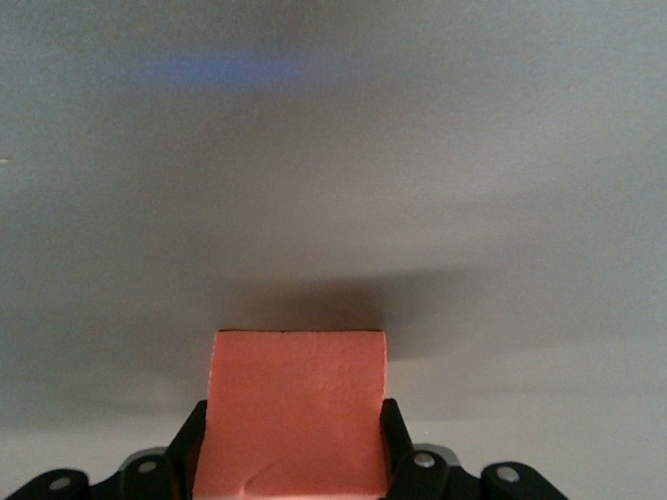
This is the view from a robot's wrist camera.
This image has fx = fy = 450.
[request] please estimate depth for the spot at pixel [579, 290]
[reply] 15.8 cm
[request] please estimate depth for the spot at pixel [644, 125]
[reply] 11.9 cm
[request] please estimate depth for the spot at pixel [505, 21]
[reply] 10.3 cm
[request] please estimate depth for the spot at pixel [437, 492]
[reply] 10.1 cm
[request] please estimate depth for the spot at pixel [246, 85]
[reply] 11.1 cm
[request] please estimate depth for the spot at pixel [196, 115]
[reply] 11.6 cm
